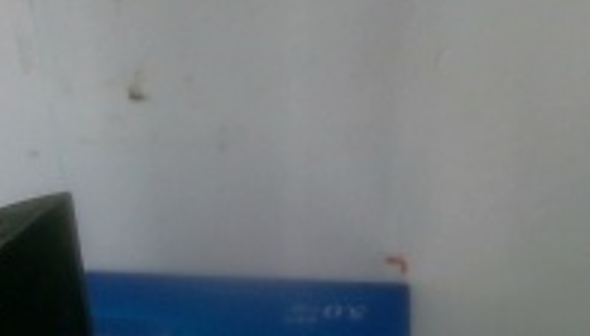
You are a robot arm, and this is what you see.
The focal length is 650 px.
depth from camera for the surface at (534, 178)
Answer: 270 millimetres
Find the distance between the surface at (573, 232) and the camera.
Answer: 275 millimetres
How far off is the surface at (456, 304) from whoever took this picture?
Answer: 293 millimetres
